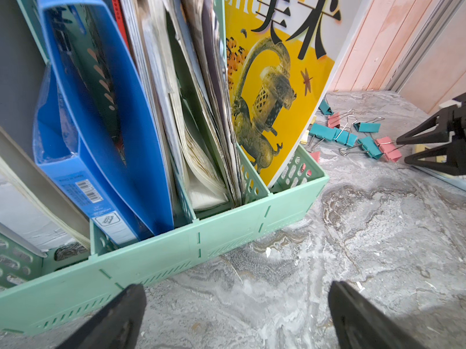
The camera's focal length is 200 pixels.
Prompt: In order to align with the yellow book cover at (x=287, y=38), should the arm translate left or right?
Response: right

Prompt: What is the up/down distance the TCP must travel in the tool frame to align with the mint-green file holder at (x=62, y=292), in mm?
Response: 54 mm down

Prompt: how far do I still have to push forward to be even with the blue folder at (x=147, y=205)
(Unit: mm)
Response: 87 mm

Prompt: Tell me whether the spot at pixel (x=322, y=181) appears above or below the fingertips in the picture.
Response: above

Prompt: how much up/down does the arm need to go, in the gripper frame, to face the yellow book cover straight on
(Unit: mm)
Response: 119 mm up

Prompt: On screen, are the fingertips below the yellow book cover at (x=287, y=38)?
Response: yes

